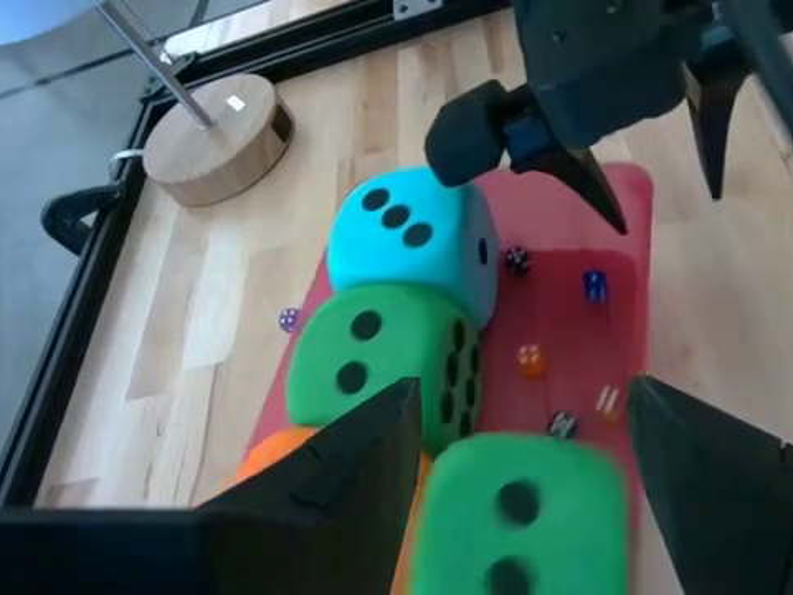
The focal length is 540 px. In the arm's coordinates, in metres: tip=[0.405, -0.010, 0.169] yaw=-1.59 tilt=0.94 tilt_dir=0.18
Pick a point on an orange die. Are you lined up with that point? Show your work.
Orange die: pixel (531, 356)
Spot straight below the gripper: (601, 537)
Gap right in the picture ≈ -0.029 m
Gap up in the picture ≈ 0.100 m
Picture right, in the arm's axes = (cos(yaw), sin(yaw)) = (cos(-1.59), sin(-1.59)) = (-0.019, -1.000)
Picture up, in the arm's axes = (-sin(yaw), cos(yaw)) = (1.000, -0.019)
Move = gap right · picture right + gap up · picture up = -0.029 · (-0.019, -1.000) + 0.100 · (1.000, -0.019) = (0.101, 0.027) m
Target = tip + move = (0.405, -0.010) + (0.101, 0.027) = (0.506, 0.017) m
Length of the move = √(0.101² + 0.027²) = 0.105 m
Lined up (within 0.02 m)? 0.105 ≥ 0.02, so no
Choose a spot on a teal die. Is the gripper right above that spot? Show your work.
Teal die: pixel (413, 232)
Spot straight below the gripper: (601, 537)
Gap right in the picture ≈ -0.073 m
Gap up in the picture ≈ 0.138 m
Picture right, in the arm's axes = (cos(yaw), sin(yaw)) = (cos(-1.59), sin(-1.59)) = (-0.019, -1.000)
Picture up, in the arm's axes = (-sin(yaw), cos(yaw)) = (1.000, -0.019)
Move = gap right · picture right + gap up · picture up = -0.073 · (-0.019, -1.000) + 0.138 · (1.000, -0.019) = (0.139, 0.070) m
Target = tip + move = (0.405, -0.010) + (0.139, 0.070) = (0.544, 0.060) m
Length of the move = √(0.139² + 0.070²) = 0.156 m
Lined up (within 0.02 m)? 0.156 ≥ 0.02, so no
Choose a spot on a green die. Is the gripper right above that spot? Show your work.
Green die: pixel (387, 333)
Spot straight below the gripper: (601, 537)
Gap right in the picture ≈ -0.082 m
Gap up in the picture ≈ 0.078 m
Picture right, in the arm's axes = (cos(yaw), sin(yaw)) = (cos(-1.59), sin(-1.59)) = (-0.019, -1.000)
Picture up, in the arm's axes = (-sin(yaw), cos(yaw)) = (1.000, -0.019)
Move = gap right · picture right + gap up · picture up = -0.082 · (-0.019, -1.000) + 0.078 · (1.000, -0.019) = (0.080, 0.081) m
Target = tip + move = (0.405, -0.010) + (0.080, 0.081) = (0.485, 0.071) m
Length of the move = √(0.080² + 0.081²) = 0.114 m
Lined up (within 0.02 m)? 0.114 ≥ 0.02, so no
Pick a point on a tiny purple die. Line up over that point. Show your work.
Tiny purple die: pixel (288, 316)
Spot straight below the gripper: (601, 537)
Gap right in the picture ≈ -0.196 m
Gap up in the picture ≈ 0.149 m
Picture right, in the arm's axes = (cos(yaw), sin(yaw)) = (cos(-1.59), sin(-1.59)) = (-0.019, -1.000)
Picture up, in the arm's axes = (-sin(yaw), cos(yaw)) = (1.000, -0.019)
Move = gap right · picture right + gap up · picture up = -0.196 · (-0.019, -1.000) + 0.149 · (1.000, -0.019) = (0.153, 0.193) m
Target = tip + move = (0.405, -0.010) + (0.153, 0.193) = (0.558, 0.183) m
Length of the move = √(0.153² + 0.193²) = 0.246 m
Already lined up (within 0.02 m)? 0.246 ≥ 0.02, so no
